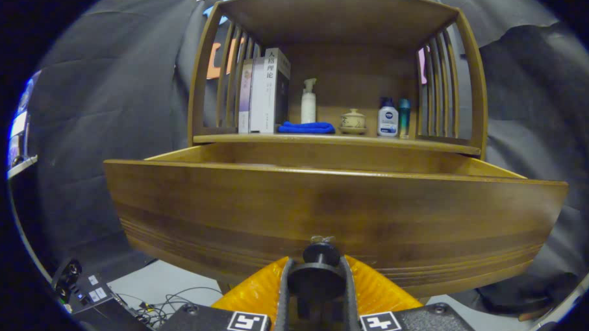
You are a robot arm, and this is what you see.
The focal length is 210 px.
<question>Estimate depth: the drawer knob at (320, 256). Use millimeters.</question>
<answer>~117 mm</answer>
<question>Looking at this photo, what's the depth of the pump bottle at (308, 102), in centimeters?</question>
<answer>~61.7 cm</answer>
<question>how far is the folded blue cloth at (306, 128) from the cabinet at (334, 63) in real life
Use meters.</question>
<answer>~0.320 m</answer>
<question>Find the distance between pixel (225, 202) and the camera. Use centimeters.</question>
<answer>~14.8 cm</answer>
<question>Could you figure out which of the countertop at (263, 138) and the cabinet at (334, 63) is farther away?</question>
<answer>the cabinet</answer>
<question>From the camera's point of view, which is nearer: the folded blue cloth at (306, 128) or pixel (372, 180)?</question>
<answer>pixel (372, 180)</answer>
